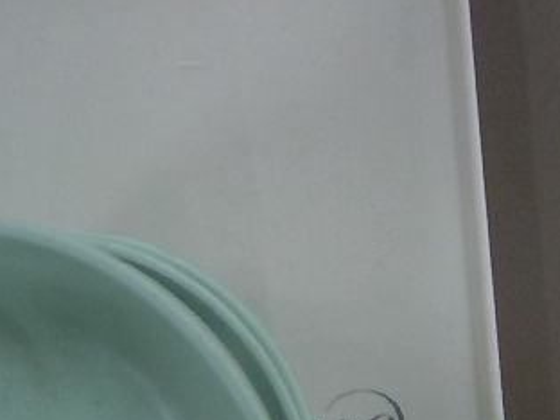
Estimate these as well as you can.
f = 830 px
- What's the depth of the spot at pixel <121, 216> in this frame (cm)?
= 27.9
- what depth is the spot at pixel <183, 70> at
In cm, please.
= 27.3
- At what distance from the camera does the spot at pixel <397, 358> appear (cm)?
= 27.0
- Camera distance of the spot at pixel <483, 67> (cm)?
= 26.1
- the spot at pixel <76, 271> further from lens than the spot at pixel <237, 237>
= no
